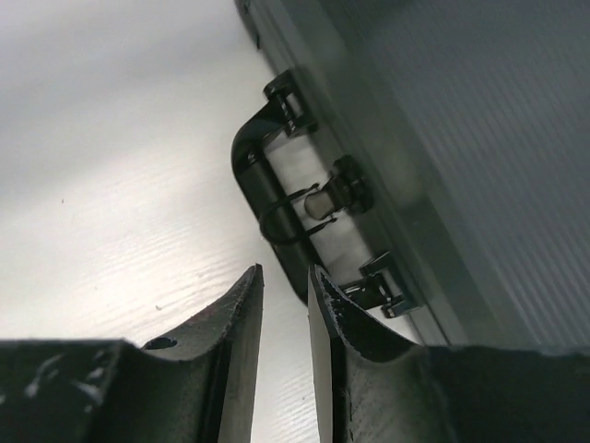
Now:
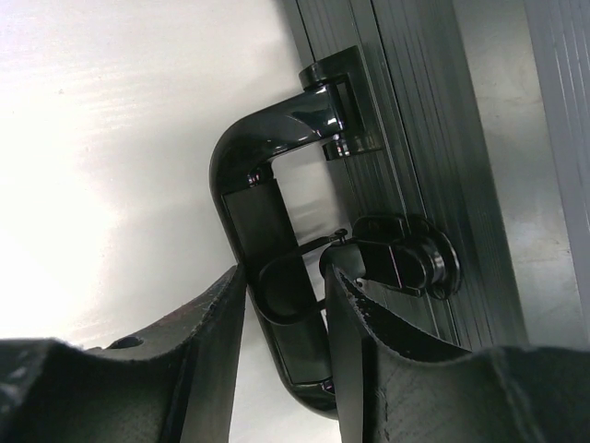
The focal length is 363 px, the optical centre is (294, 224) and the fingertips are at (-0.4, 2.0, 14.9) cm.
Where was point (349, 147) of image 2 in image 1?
[296, 126]
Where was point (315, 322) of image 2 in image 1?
[305, 244]
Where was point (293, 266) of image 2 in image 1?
[284, 209]
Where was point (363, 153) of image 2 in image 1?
[307, 128]
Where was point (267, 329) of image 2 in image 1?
[273, 248]
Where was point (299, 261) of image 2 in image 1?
[288, 205]
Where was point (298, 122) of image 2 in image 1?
[268, 119]
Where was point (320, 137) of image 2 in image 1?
[281, 124]
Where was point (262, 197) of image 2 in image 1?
[259, 171]
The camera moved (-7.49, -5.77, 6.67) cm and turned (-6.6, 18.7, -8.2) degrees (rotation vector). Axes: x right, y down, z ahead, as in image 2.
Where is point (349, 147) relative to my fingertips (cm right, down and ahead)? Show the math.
In image 1: (296, 126)
Lens distortion: small
With the camera's turn undone = (296, 126) rotated by (6.6, -18.7, 8.2) degrees = (190, 66)
Shift in x = 190 - 349 = -159 px
Pixels from centre = 190 - 294 = -104 px
Depth = (focal length * move right - pixels from centre * move ahead) / shift = (363 * (-7.49) - (-104) * 6.67) / (-159) = (-2718.87 - (-693.68)) / (-159) = -2025.19 / (-159) = 12.7 cm
Right of the camera = (x - centre x) * depth / focal length = (349 - 294) * 12.7 / 363 = 1.9 cm
Down from the camera = (y - centre y) * depth / focal length = (147 - 224) * 12.7 / 363 = -2.7 cm
From the fingertips = (right, down, depth) - fingertips = (1.9, -2.7, 12.7) - (-0.4, 2.0, 14.9) = (2.3, -4.7, -2.2) cm
Between the fingers? no
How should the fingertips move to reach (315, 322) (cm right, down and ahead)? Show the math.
In image 1: (305, 244)
Lens distortion: small
With the camera's turn undone = (305, 244) rotated by (6.6, -18.7, 8.2) degrees = (183, 194)
Shift in x = 183 - 315 = -132 px
Pixels from centre = 183 - 294 = -111 px
Depth = (focal length * move right - pixels from centre * move ahead) / shift = (363 * (-7.49) - (-111) * 6.67) / (-132) = (-2718.87 - (-740.37)) / (-132) = -1978.5 / (-132) = 15.0 cm
Right of the camera = (x - centre x) * depth / focal length = (315 - 294) * 15.0 / 363 = 0.9 cm
Down from the camera = (y - centre y) * depth / focal length = (322 - 224) * 15.0 / 363 = 4.0 cm
From the fingertips = (right, down, depth) - fingertips = (0.9, 4.0, 15.0) - (-0.4, 2.0, 14.9) = (1.3, 2.0, 0.1) cm
Between the fingers? maybe
